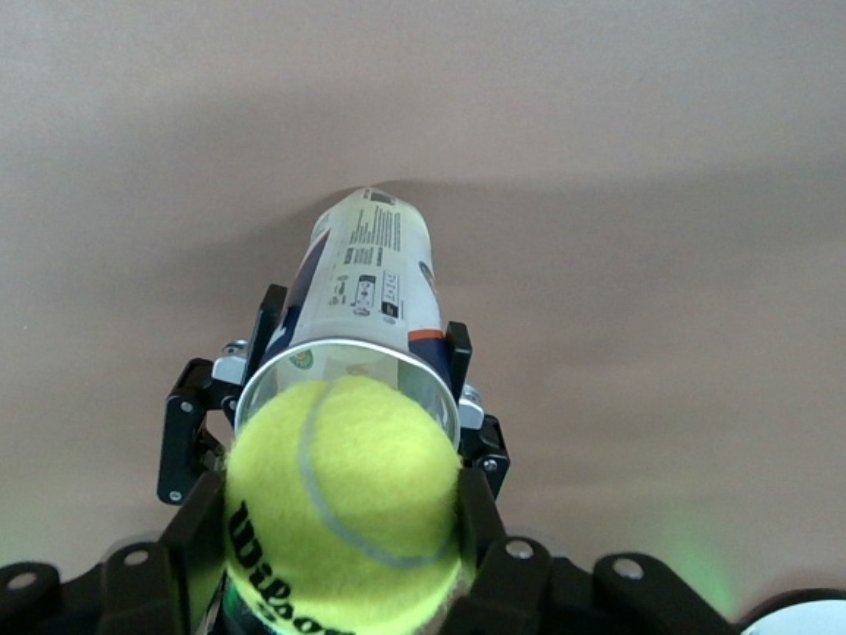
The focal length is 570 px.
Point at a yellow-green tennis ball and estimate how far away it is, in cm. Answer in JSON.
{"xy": [342, 492], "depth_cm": 12.1}
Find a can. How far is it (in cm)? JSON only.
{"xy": [362, 316], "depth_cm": 18.8}
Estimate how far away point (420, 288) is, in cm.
22.9
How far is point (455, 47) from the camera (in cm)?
32.0
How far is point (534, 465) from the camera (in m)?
0.449
